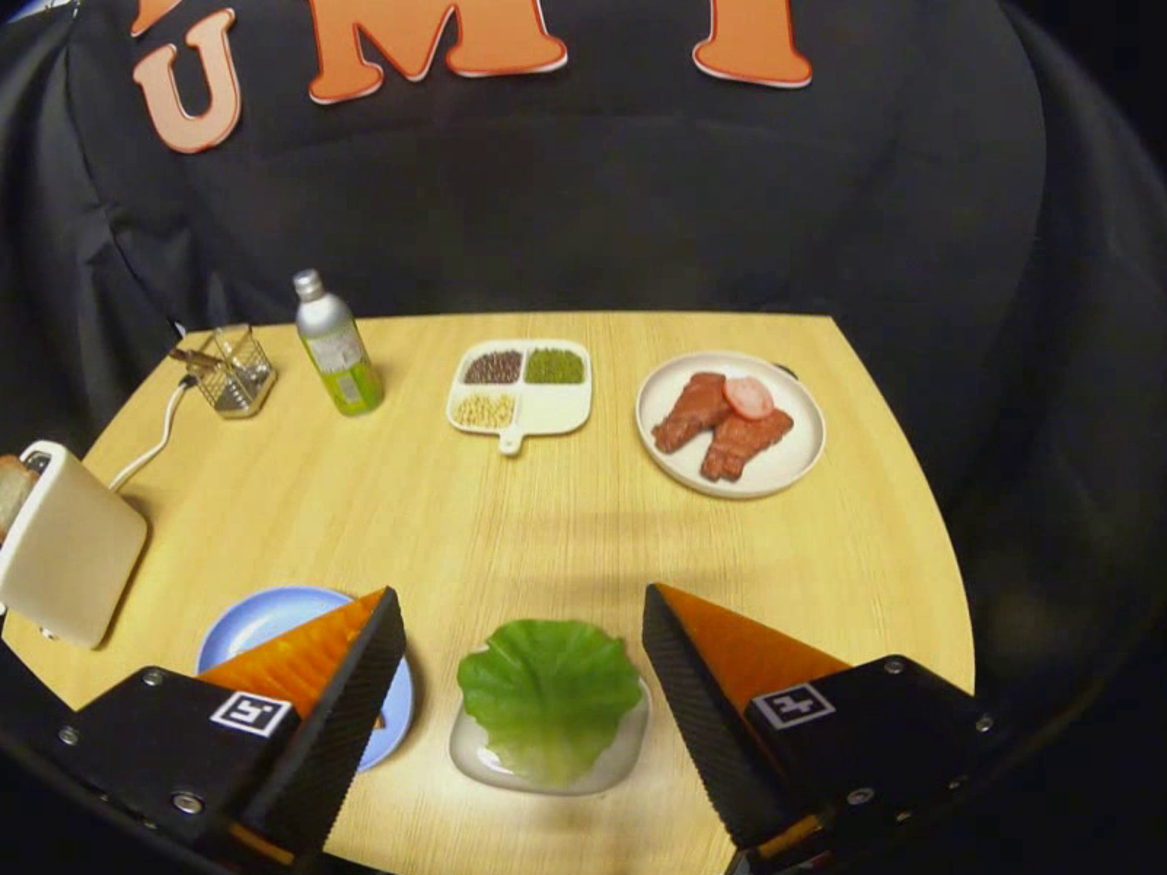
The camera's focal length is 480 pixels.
If the blue plate at [273, 607] were pushed sideways toward the image's nearest edge, would it go left or right? left
Would the blue plate at [273, 607] sit on the left once the photo is rotated through 180 degrees? no
